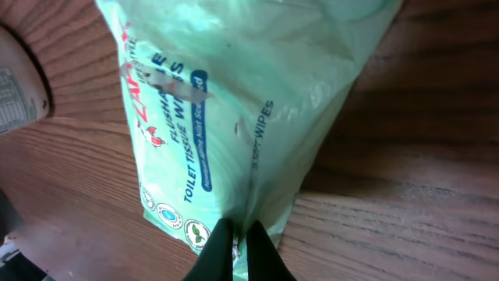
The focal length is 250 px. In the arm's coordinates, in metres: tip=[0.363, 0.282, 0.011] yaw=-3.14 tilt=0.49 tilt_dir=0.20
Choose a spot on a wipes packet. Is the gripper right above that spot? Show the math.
Wipes packet: at (242, 67)
Going straight down, the gripper lands at: (268, 200)
Error right in the image ≈ -0.006 m
Error up in the image ≈ 0.058 m
Image right, in the arm's axes = (cos(yaw), sin(yaw)) = (cos(-3.14), sin(-3.14)) = (-1.000, -0.002)
Image up, in the arm's axes = (-sin(yaw), cos(yaw)) = (0.002, -1.000)
Move = error right × image right + error up × image up = -0.006 × (-1.000, -0.002) + 0.058 × (0.002, -1.000) = (0.006, -0.058) m
Target = tip + move = (0.363, 0.282) + (0.006, -0.058) = (0.369, 0.224) m
Distance to move = √(0.006² + (-0.058)²) = 0.058 m
Lined up (within 0.02 m)? 0.058 ≥ 0.02, so no
